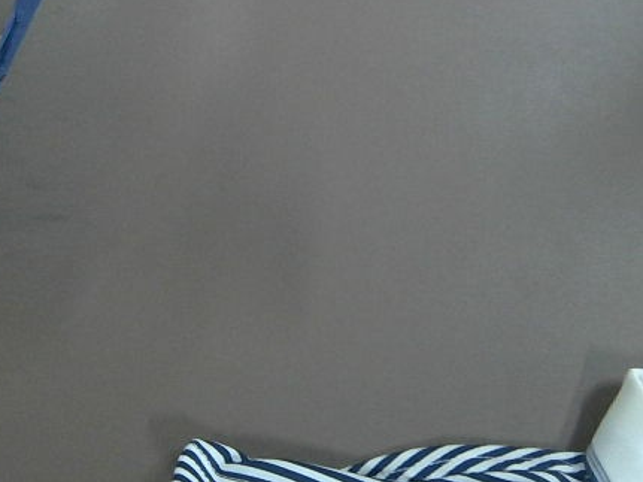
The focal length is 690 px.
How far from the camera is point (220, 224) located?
0.288 m

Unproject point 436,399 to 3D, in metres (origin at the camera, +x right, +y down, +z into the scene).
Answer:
(0.046, 0.063, 0.282)

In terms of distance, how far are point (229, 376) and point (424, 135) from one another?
136 millimetres

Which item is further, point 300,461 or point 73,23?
point 73,23

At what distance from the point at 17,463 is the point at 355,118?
0.191 meters

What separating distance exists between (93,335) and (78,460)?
45 millimetres

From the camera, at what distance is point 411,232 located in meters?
0.299

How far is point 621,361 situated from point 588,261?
0.044m

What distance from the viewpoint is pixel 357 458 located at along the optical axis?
0.894 ft

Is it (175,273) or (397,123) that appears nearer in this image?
(175,273)

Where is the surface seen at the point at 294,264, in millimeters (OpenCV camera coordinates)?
(-11, 10, 288)

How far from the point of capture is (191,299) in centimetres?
27.8

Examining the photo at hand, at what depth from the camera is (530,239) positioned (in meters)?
0.306

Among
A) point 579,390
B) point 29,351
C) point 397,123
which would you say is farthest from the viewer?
point 397,123

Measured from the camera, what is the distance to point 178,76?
0.302 metres

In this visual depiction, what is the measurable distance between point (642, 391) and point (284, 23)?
8.71 inches

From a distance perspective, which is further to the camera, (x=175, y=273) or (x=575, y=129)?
(x=575, y=129)

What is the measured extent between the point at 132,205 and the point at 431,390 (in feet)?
0.468

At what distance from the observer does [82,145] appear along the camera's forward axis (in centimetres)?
28.8

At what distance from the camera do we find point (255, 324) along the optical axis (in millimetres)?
279

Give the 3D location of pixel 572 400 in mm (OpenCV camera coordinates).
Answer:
(104, 66, 289)

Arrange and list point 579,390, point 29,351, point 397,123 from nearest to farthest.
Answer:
point 29,351, point 579,390, point 397,123

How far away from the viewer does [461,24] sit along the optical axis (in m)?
0.331
